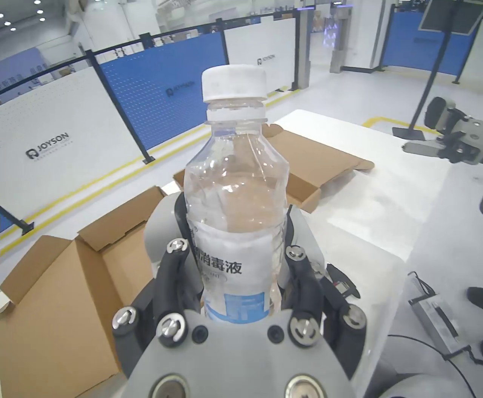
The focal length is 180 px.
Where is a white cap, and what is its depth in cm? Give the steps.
Location: (223, 82)
Edge pixels: (201, 84), (266, 81)
Span in the image = √((266 - 201)² + (84 - 81)²) = 65 px
True span ≈ 3.3 cm
Distance = focal length · true span / span in the image = 180 · 3.3 / 65 = 9.1 cm
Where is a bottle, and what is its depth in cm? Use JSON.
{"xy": [235, 180], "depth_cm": 9.1}
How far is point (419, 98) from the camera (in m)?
2.388
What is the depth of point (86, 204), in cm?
185.7
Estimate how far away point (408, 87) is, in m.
2.704
